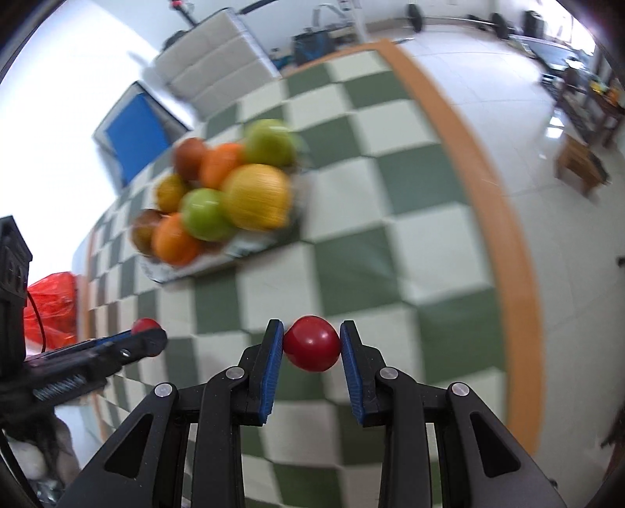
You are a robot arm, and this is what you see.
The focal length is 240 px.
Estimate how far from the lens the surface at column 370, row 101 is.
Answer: 238 millimetres
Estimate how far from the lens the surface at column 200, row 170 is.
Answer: 247 millimetres
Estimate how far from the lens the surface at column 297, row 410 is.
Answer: 199 millimetres
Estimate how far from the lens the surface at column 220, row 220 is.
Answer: 216 millimetres
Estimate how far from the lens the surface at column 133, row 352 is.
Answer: 124 millimetres
